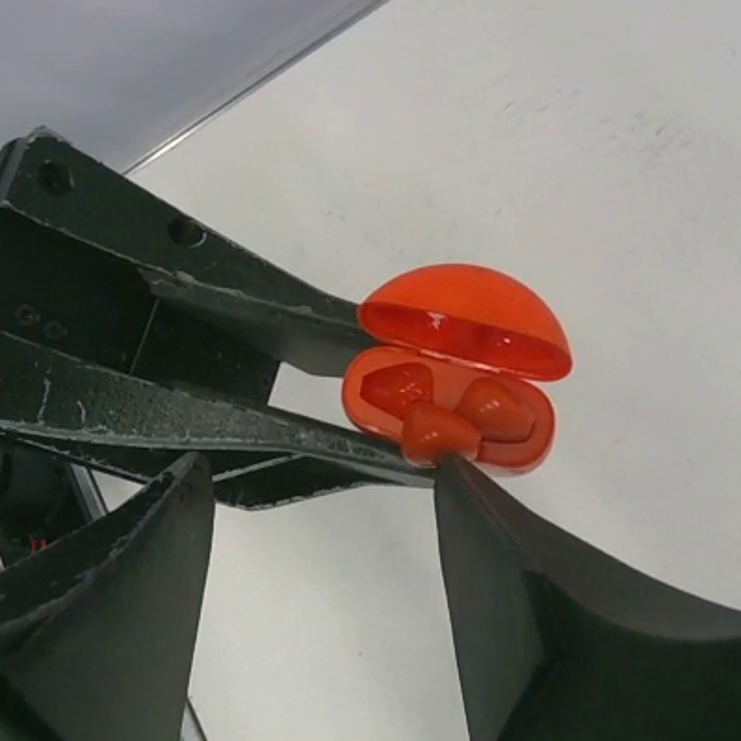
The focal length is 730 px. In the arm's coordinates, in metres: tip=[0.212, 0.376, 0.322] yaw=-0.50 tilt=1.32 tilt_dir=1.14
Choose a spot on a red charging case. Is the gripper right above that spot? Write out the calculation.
Red charging case: at (459, 325)
Spot straight below the gripper: (472, 624)
Offset right in the image ≈ 0.029 m
Offset up in the image ≈ 0.030 m
Image right, in the arm's axes = (cos(yaw), sin(yaw)) = (cos(-0.50), sin(-0.50)) = (0.878, -0.479)
Image up, in the arm's axes = (-sin(yaw), cos(yaw)) = (0.479, 0.878)
Move = offset right × image right + offset up × image up = 0.029 × (0.878, -0.479) + 0.030 × (0.479, 0.878) = (0.040, 0.012) m
Goal = tip + move = (0.212, 0.376) + (0.040, 0.012) = (0.252, 0.388) m
Distance to move = √(0.040² + 0.012²) = 0.042 m
Lined up (within 0.02 m)? 0.042 ≥ 0.02, so no
